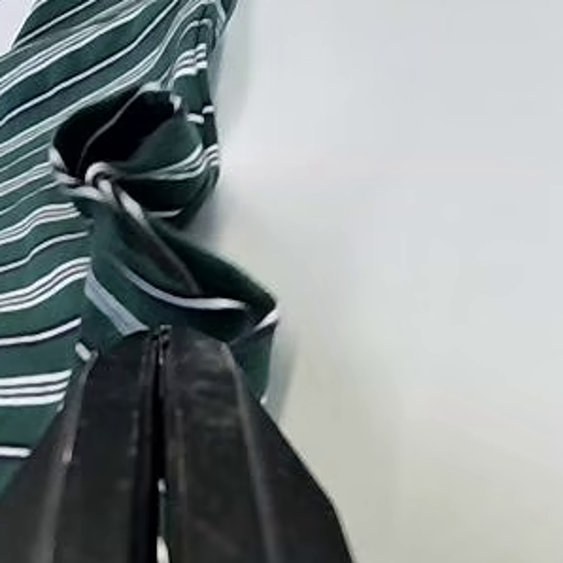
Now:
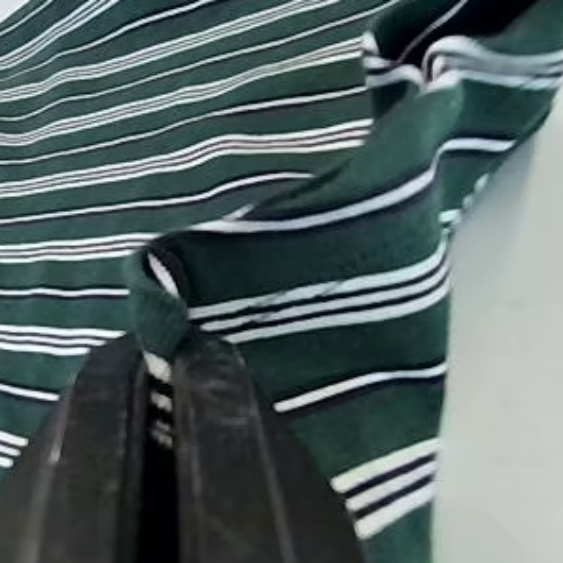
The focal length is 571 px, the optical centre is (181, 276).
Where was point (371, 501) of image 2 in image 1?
hidden
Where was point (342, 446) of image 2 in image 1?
hidden
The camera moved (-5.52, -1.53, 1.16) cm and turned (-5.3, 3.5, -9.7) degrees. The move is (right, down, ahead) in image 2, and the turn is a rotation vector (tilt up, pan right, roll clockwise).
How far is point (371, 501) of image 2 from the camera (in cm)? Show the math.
In image 1: hidden, so can't triangulate
Depth: about 9.8 cm
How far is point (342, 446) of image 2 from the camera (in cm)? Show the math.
In image 1: hidden, so can't triangulate
Depth: about 10.2 cm
